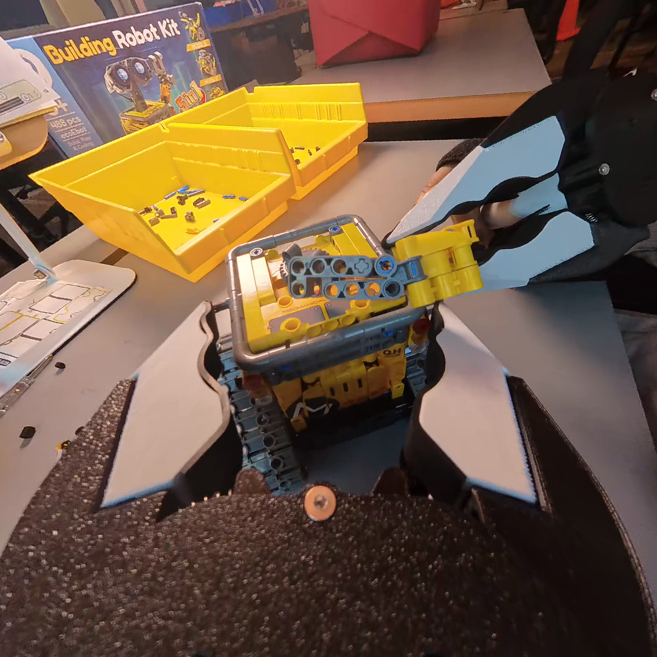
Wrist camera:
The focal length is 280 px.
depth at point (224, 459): 6.9 centimetres
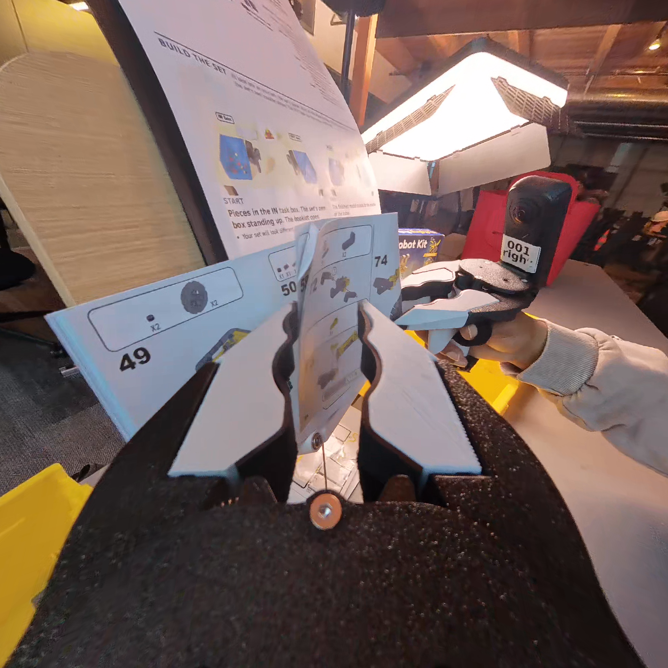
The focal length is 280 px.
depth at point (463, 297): 24.6 centimetres
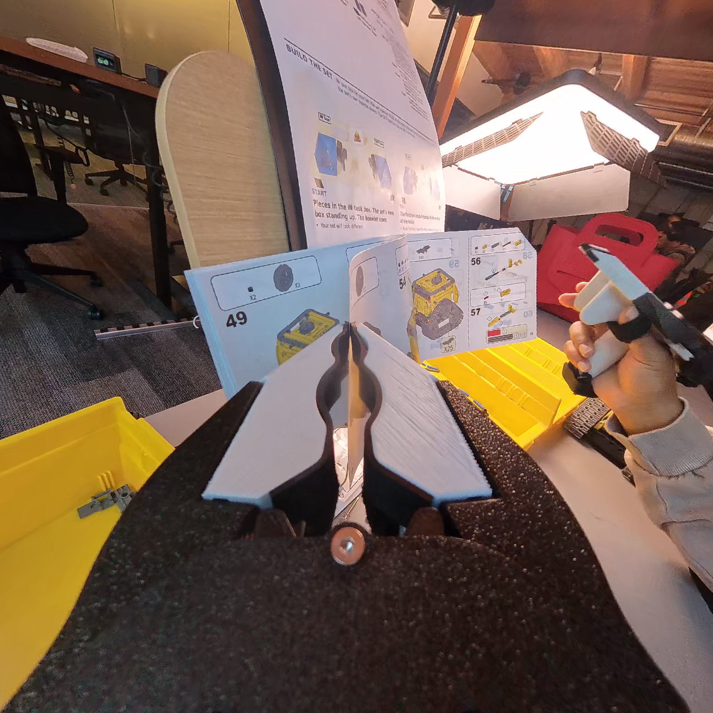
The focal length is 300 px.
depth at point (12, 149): 134.2 centimetres
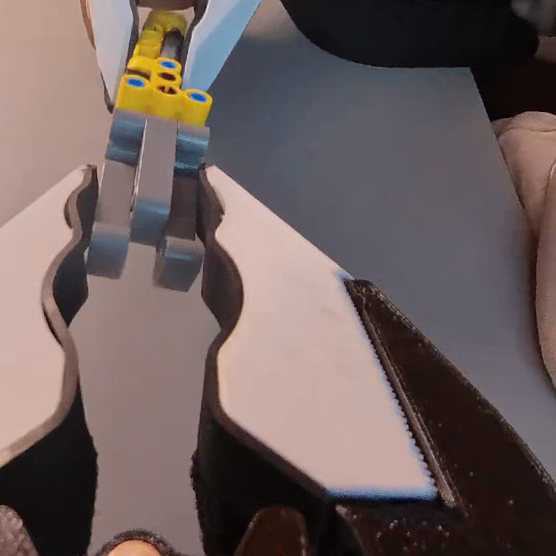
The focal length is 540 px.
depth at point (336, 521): 6.9 centimetres
